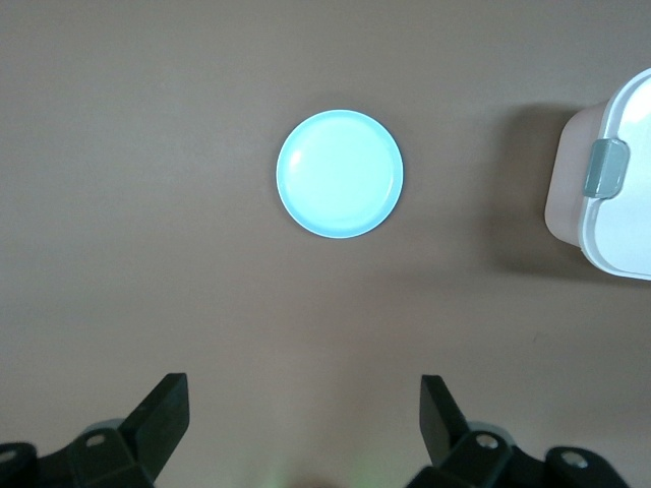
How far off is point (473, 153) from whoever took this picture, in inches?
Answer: 23.2 inches
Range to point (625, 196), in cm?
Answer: 44.2 centimeters
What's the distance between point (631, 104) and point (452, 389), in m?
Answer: 0.473 meters
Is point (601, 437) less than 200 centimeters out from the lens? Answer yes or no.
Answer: yes
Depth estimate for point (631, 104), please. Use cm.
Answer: 42.5 centimeters
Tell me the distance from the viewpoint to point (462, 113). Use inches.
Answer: 22.8 inches
